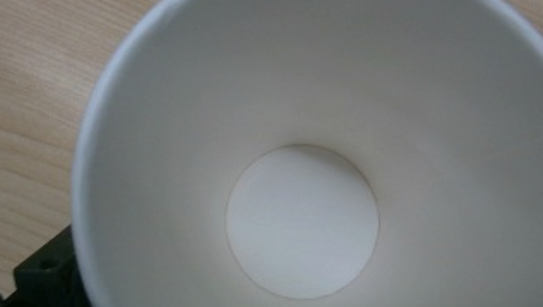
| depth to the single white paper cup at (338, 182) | 14.3 centimeters |
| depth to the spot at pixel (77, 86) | 16.5 centimeters |
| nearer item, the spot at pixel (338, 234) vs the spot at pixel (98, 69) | the spot at pixel (338, 234) |
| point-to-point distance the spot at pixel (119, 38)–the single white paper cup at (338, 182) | 11.5 centimeters |
